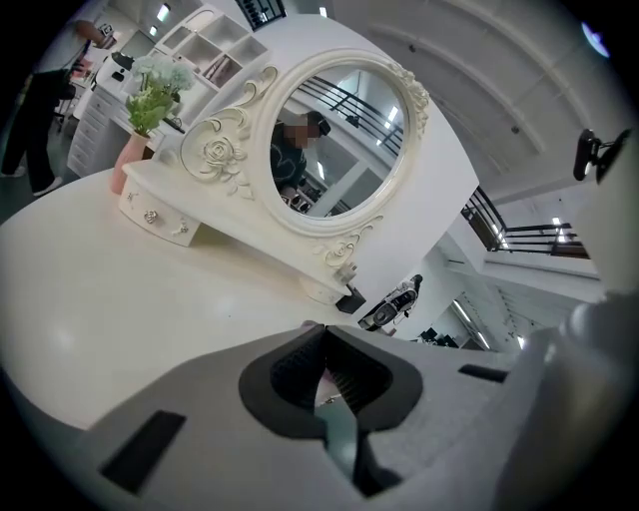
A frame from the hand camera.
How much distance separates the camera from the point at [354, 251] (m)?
0.633 metres.
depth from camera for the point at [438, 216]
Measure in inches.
28.8 inches.
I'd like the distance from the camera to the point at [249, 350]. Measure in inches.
2.6 inches.
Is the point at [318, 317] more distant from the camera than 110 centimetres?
No.
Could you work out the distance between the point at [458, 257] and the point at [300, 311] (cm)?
356.7 centimetres.
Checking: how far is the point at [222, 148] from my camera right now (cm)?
25.1 centimetres.
